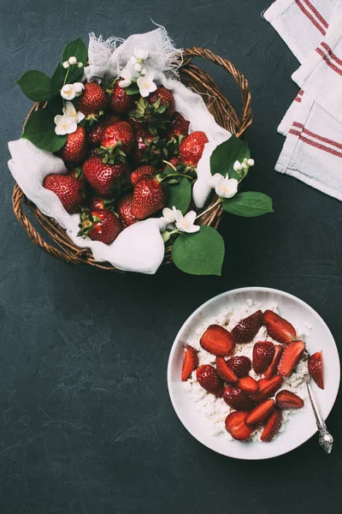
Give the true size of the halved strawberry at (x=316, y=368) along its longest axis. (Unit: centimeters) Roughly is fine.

3 centimeters

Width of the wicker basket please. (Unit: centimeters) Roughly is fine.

25 centimeters

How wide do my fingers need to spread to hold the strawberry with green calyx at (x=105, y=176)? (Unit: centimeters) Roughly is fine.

4 centimeters

